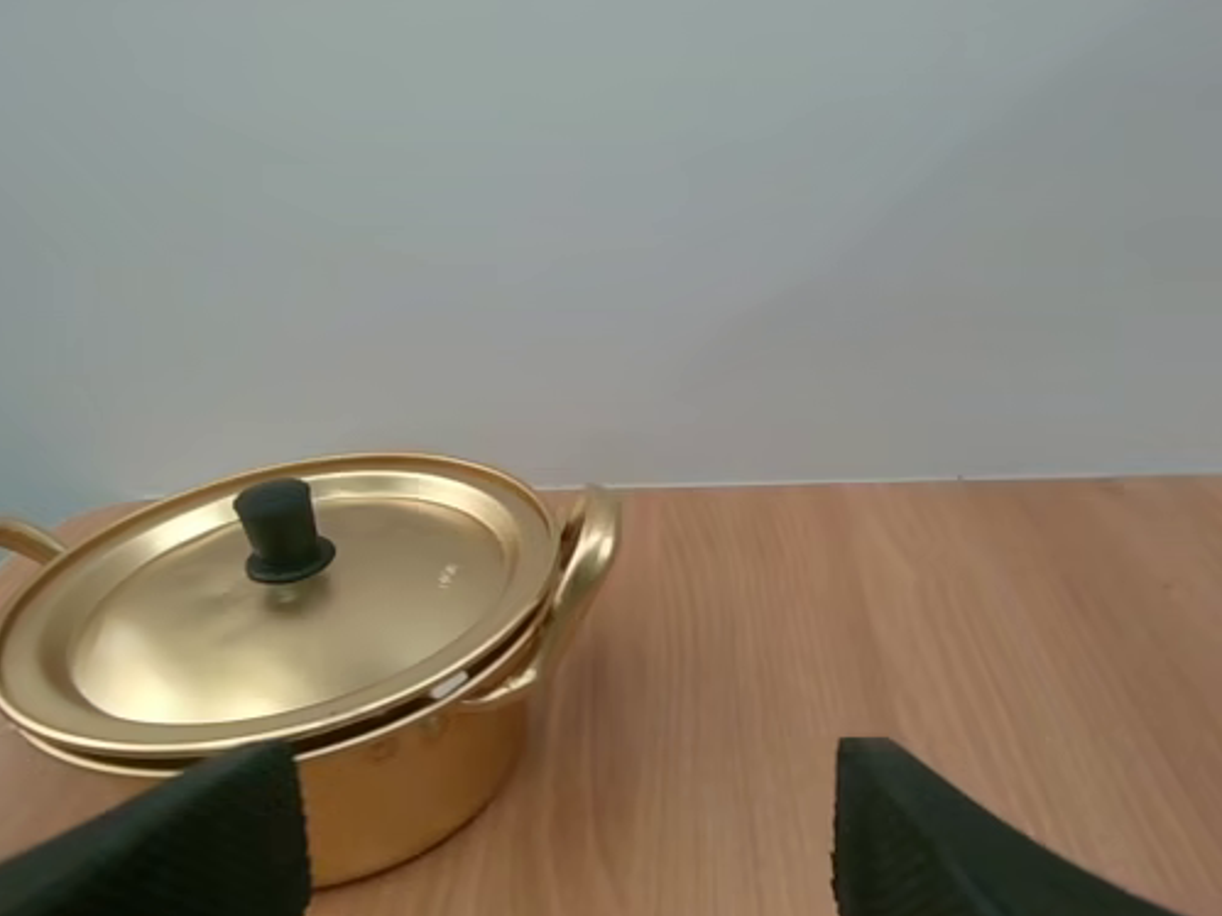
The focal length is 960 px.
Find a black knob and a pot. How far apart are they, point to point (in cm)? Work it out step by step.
Black knob: at (275, 510), depth ~ 26.5 cm
Pot: at (385, 640), depth ~ 25.0 cm
Gap in the image plane ~ 4.9 cm
Depth gap = 26.5 - 25.0 = 1.5 cm
Total distance = sqrt(gap in the image plane**2 + depth gap**2) = sqrt(4.9**2 + 1.5**2) = 5.1 cm
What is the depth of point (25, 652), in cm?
25.4
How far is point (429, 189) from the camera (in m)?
0.426
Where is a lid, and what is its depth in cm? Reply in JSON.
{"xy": [297, 601], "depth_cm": 26.4}
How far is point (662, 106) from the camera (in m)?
0.407
